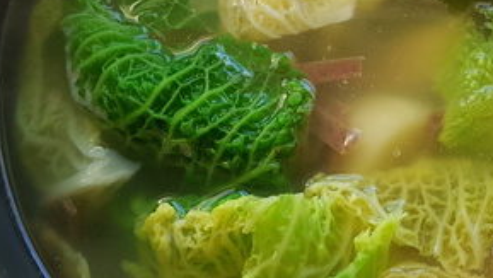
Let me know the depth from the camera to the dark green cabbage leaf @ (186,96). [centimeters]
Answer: 39.9
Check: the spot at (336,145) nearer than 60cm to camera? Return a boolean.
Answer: True
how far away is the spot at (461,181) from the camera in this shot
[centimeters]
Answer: 39.7
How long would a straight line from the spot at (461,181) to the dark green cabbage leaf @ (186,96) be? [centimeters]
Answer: 7.7
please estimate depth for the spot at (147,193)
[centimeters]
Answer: 40.2
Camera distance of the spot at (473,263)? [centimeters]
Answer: 38.7
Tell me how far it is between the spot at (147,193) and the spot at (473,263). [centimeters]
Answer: 9.1
